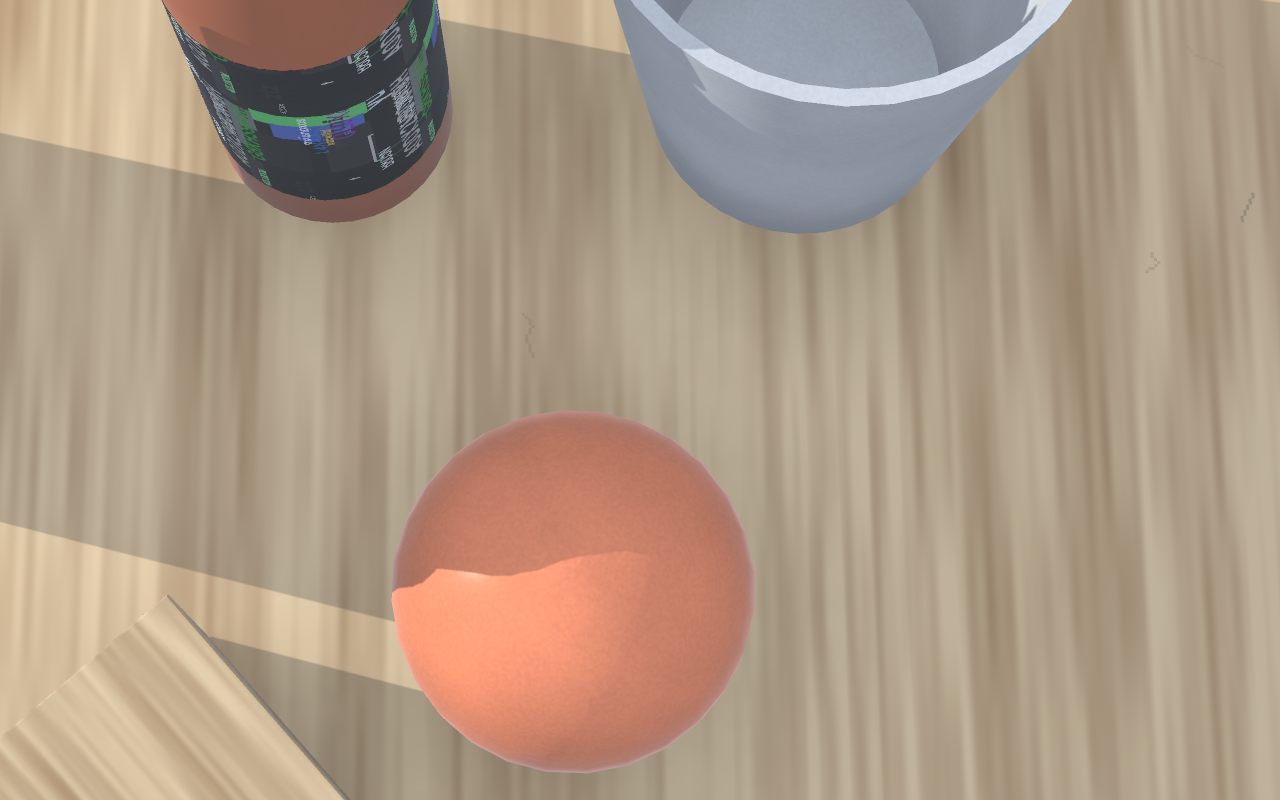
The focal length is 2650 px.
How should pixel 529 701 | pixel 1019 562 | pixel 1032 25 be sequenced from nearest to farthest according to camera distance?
pixel 1032 25 → pixel 529 701 → pixel 1019 562

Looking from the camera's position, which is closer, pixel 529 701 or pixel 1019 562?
pixel 529 701

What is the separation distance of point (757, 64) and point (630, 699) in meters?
0.149

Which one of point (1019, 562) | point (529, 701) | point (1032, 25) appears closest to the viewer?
point (1032, 25)

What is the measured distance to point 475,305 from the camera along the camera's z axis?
53.6 centimetres

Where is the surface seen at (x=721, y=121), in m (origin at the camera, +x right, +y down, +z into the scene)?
(0.014, -0.049, 0.462)

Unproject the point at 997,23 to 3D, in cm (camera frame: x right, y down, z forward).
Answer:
(6.7, -7.1, 49.9)

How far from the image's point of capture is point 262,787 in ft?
1.520

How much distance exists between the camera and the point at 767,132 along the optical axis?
45.6 centimetres

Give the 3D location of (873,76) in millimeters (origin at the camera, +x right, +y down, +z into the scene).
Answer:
(48, -66, 544)

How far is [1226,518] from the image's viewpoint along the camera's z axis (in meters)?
0.527

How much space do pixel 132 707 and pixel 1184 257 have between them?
0.229 metres

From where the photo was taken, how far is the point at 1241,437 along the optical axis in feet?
1.743

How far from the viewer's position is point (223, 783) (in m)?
0.463

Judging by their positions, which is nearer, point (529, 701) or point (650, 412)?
point (529, 701)

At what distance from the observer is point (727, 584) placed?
47.0 cm

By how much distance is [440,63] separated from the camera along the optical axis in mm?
508

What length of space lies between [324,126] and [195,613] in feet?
0.338

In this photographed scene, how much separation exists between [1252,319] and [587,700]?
0.169 metres

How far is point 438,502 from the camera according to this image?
1.548 feet

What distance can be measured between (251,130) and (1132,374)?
0.182 m

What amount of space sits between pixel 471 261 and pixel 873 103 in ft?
0.434
